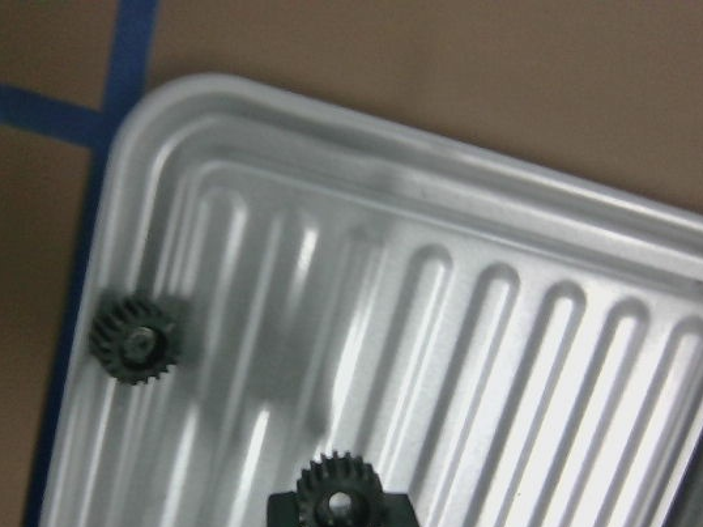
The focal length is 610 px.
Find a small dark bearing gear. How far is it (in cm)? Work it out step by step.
Position in the image: (339, 489)
Opposite edges: (299, 508), (381, 494)
Size in pixels = √((381 − 299)² + (508 − 494)²) = 83 px
True size ≈ 2.0 cm
Depth = focal length × true size ÷ size in pixels = 610 × 2.0 ÷ 83 = 14.7 cm
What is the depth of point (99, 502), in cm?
18.5
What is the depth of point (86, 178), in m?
0.168
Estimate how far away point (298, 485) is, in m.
0.152
